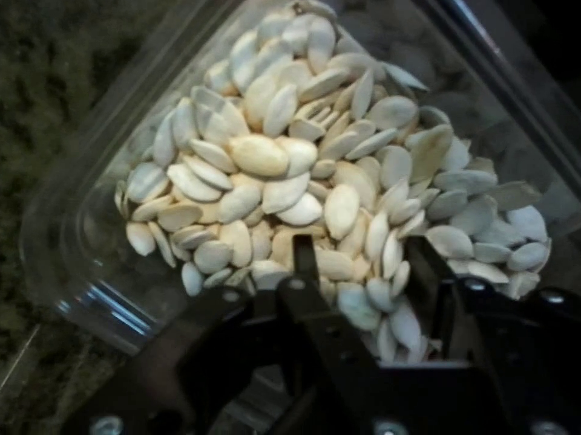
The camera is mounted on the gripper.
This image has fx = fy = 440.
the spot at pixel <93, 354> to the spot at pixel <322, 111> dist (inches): 6.4
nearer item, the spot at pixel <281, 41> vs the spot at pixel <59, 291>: spot at pixel <281, 41>
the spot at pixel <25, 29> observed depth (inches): 6.2
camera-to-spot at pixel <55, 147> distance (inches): 6.8
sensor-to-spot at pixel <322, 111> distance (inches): 5.9
